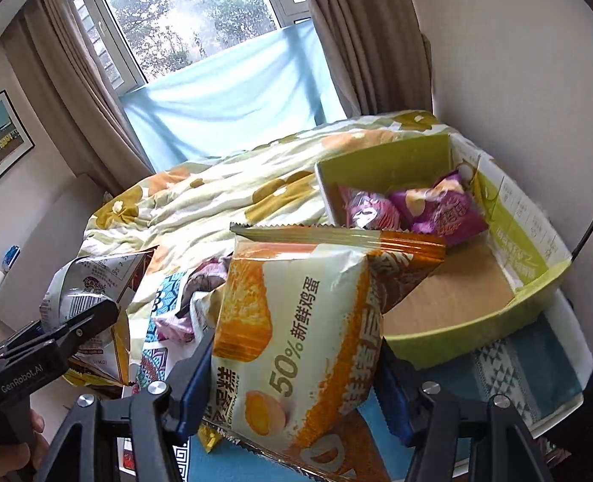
Input: Of the two, point (311, 347) and point (135, 152), which is closest to the camera?
Output: point (311, 347)
Input: Point (253, 84) and point (467, 142): which is further from the camera?
Output: point (253, 84)
Input: Need the farther of point (158, 254) and point (125, 88) from the camera.
Output: point (125, 88)
